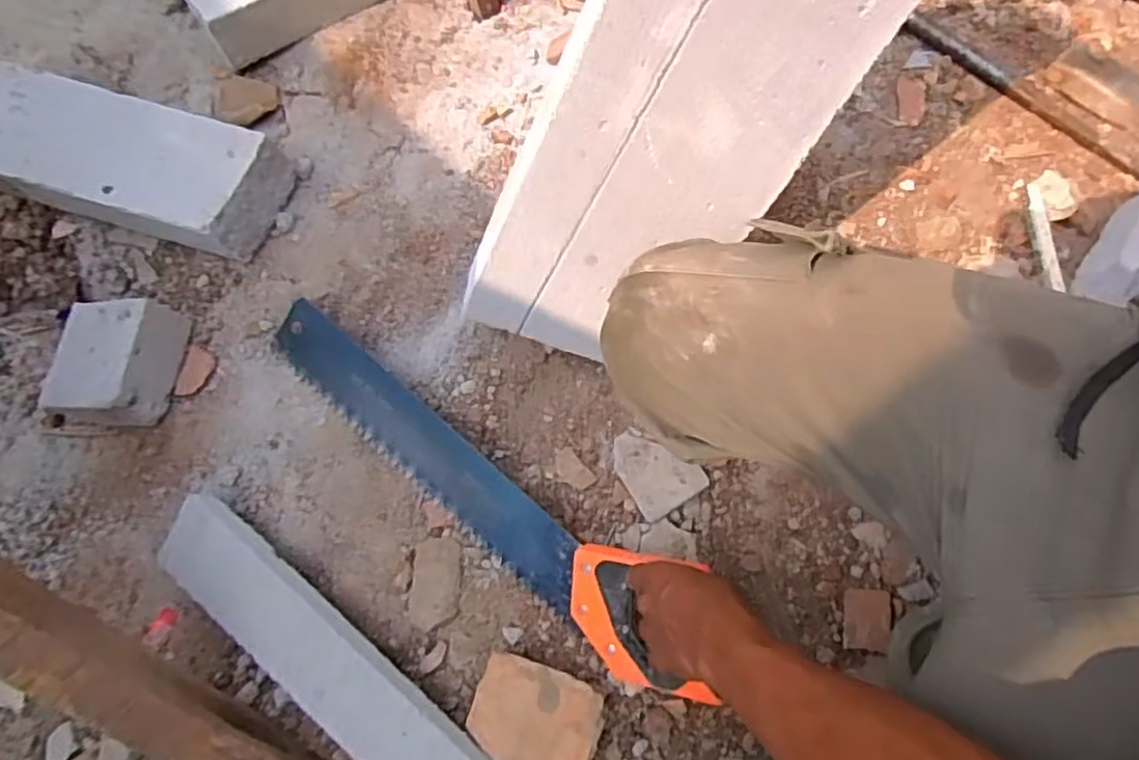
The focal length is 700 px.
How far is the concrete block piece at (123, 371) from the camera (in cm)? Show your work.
Edge pixels: (51, 364), (182, 363)
Real size ≈ 13.1 cm
Size in pixels = √((182 - 51)² + (364 - 363)²) = 131 px
Distance = focal length × real size / size in pixels = 700 × 13.1 / 131 = 70.0 cm
